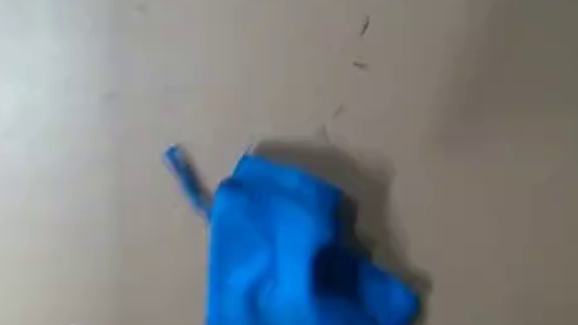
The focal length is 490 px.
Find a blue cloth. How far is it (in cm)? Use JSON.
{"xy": [294, 295], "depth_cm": 28.3}
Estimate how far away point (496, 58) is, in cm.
27.8
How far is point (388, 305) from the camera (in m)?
0.308
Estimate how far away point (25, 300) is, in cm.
40.0
